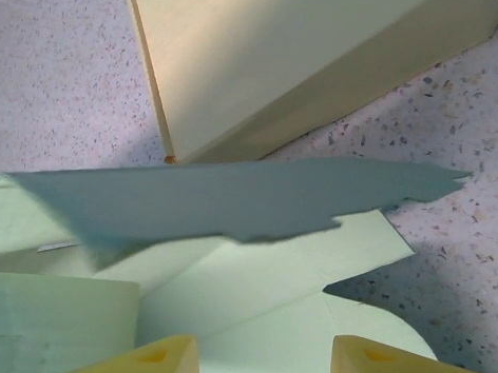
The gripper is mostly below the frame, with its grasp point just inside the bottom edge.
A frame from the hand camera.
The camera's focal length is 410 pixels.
**Which way, up or down in its own camera frame, should the end effector shift to point directly at the tan box @ [269, 40]? Format: JSON**
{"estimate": "up"}

**Moving forward 76 millimeters along where it's aimed, does the hand stay short of the tan box @ [269, 40]? Format: JSON**
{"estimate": true}

